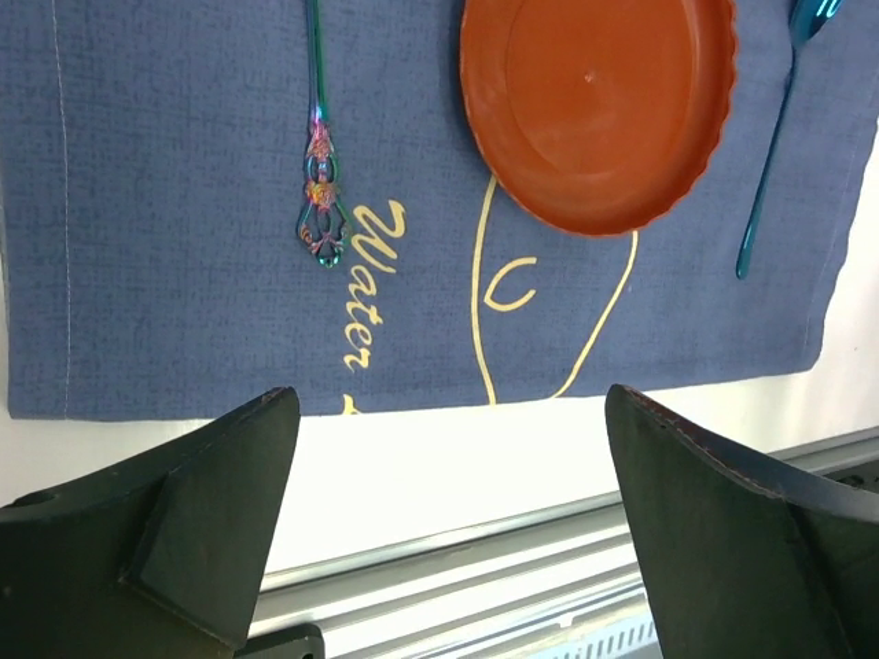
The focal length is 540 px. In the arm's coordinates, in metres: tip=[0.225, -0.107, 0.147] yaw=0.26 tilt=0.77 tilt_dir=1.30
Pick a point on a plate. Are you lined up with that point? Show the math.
Plate: pixel (596, 99)
Spot straight below the gripper: (335, 316)
Error right in the picture ≈ 0.148 m
Error up in the picture ≈ 0.110 m
Picture right, in the arm's axes = (cos(yaw), sin(yaw)) = (cos(0.26), sin(0.26)) = (0.966, 0.257)
Picture up, in the arm's axes = (-sin(yaw), cos(yaw)) = (-0.257, 0.966)
Move = error right × picture right + error up × picture up = 0.148 × (0.966, 0.257) + 0.110 × (-0.257, 0.966) = (0.115, 0.144) m
New position = tip + move = (0.225, -0.107) + (0.115, 0.144) = (0.340, 0.037) m
Length of the move = √(0.115² + 0.144²) = 0.184 m
Lined up (within 0.02 m)? 0.184 ≥ 0.02, so no
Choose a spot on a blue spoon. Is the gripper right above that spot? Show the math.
Blue spoon: pixel (811, 24)
Spot straight below the gripper: (335, 316)
Error right in the picture ≈ 0.316 m
Error up in the picture ≈ 0.167 m
Picture right, in the arm's axes = (cos(yaw), sin(yaw)) = (cos(0.26), sin(0.26)) = (0.966, 0.257)
Picture up, in the arm's axes = (-sin(yaw), cos(yaw)) = (-0.257, 0.966)
Move = error right × picture right + error up × picture up = 0.316 × (0.966, 0.257) + 0.167 × (-0.257, 0.966) = (0.262, 0.243) m
New position = tip + move = (0.225, -0.107) + (0.262, 0.243) = (0.487, 0.136) m
Length of the move = √(0.262² + 0.243²) = 0.357 m
Lined up (within 0.02 m)? 0.357 ≥ 0.02, so no
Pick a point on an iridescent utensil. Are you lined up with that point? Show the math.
Iridescent utensil: pixel (322, 227)
Spot straight below the gripper: (335, 316)
Error right in the picture ≈ -0.004 m
Error up in the picture ≈ 0.043 m
Picture right, in the arm's axes = (cos(yaw), sin(yaw)) = (cos(0.26), sin(0.26)) = (0.966, 0.257)
Picture up, in the arm's axes = (-sin(yaw), cos(yaw)) = (-0.257, 0.966)
Move = error right × picture right + error up × picture up = -0.004 × (0.966, 0.257) + 0.043 × (-0.257, 0.966) = (-0.015, 0.041) m
New position = tip + move = (0.225, -0.107) + (-0.015, 0.041) = (0.210, -0.066) m
Length of the move = √((-0.015)² + 0.041²) = 0.044 m
Lined up (within 0.02 m)? 0.044 ≥ 0.02, so no
